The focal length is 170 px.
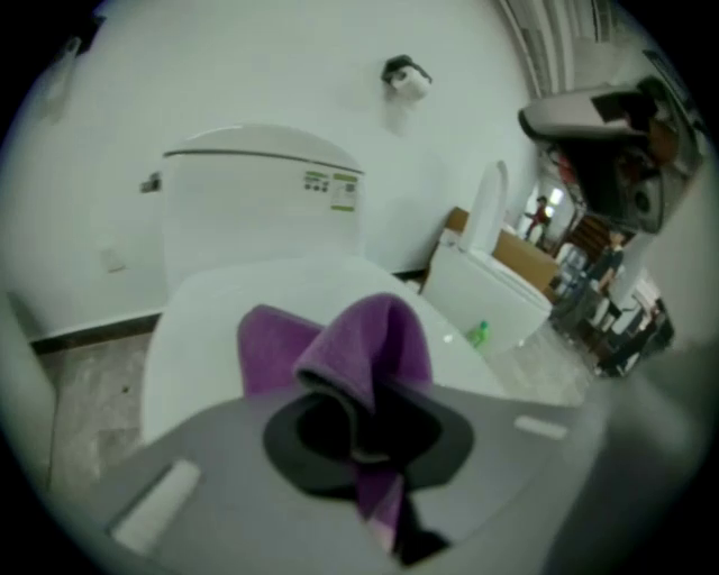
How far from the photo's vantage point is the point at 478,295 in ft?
2.342

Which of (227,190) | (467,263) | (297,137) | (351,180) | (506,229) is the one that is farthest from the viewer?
(506,229)

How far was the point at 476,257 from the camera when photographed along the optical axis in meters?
0.695

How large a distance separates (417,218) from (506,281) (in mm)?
585

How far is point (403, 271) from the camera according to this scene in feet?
3.894

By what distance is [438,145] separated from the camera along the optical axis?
0.675 metres

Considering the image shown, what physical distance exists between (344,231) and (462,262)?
0.679 meters

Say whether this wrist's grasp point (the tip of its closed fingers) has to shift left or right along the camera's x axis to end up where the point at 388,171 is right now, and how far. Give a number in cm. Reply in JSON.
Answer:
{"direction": "right", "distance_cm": 11.0}

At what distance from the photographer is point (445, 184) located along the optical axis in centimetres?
88.2

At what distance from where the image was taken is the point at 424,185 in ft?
2.628

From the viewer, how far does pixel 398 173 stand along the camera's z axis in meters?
0.673

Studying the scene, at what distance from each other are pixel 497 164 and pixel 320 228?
3.041ft

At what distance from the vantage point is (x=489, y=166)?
0.582m

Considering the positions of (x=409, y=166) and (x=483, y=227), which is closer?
(x=409, y=166)

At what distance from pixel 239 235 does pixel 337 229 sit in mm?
182

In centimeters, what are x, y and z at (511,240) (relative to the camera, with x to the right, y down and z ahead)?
(92.1, -28.9, 81.1)

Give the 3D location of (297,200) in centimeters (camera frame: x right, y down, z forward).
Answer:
(-11.1, -15.3, 26.6)

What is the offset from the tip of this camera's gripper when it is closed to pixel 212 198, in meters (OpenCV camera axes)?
(-0.222, -0.184, 0.071)

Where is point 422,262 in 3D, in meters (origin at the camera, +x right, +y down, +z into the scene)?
(0.483, -0.202, 1.262)

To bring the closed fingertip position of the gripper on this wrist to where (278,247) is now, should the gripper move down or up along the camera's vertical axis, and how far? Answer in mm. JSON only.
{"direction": "up", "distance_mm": 126}

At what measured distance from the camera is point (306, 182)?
0.850 ft

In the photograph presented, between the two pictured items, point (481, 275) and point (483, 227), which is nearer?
point (481, 275)

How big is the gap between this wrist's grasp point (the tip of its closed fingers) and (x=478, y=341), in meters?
0.823

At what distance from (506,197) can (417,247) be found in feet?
2.130

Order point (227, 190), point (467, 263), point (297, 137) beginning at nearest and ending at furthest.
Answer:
point (227, 190), point (297, 137), point (467, 263)

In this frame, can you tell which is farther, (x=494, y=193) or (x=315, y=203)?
(x=494, y=193)

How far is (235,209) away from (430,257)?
4.366 feet
